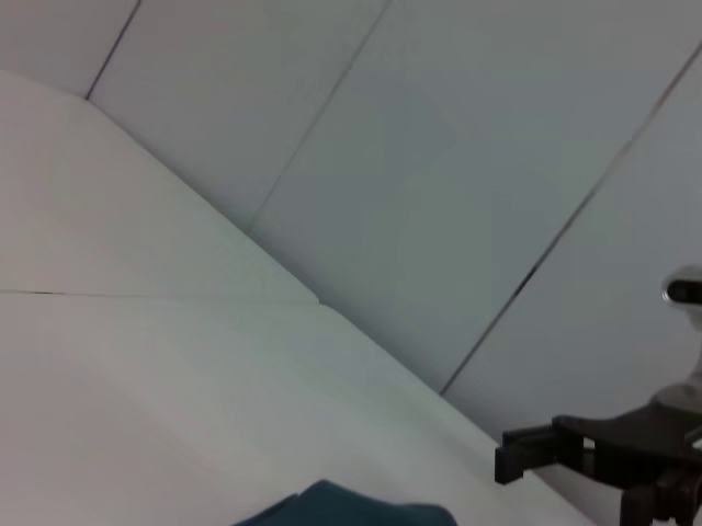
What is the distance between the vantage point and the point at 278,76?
1.014 m

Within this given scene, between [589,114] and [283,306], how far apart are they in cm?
44.5

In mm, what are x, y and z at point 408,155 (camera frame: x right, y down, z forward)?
(90, -157, 925)

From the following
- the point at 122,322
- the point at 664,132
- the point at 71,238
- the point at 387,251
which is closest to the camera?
the point at 122,322

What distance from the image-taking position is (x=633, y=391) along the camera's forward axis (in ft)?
2.644

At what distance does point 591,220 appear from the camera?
827 millimetres

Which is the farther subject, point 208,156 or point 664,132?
point 208,156

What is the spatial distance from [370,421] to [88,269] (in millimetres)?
299

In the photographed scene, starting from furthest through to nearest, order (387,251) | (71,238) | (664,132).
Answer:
(387,251) → (664,132) → (71,238)

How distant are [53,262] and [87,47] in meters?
0.676

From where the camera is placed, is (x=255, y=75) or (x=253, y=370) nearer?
(x=253, y=370)

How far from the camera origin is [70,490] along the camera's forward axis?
35.1 centimetres

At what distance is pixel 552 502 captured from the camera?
2.454 ft

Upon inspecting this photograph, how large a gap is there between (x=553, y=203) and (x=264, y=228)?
42.3 cm

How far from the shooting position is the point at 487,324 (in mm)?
877

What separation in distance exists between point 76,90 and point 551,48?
2.536 feet

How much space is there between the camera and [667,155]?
79.5cm

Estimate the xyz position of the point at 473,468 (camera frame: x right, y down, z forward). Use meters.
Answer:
(0.135, 0.209, 0.699)

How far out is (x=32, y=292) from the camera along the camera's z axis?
506 millimetres

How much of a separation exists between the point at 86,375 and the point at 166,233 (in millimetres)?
370

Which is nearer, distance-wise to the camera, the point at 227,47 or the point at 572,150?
the point at 572,150

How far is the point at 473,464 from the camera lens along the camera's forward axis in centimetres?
71.2

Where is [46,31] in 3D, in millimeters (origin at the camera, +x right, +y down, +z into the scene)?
(-459, -367, 1044)
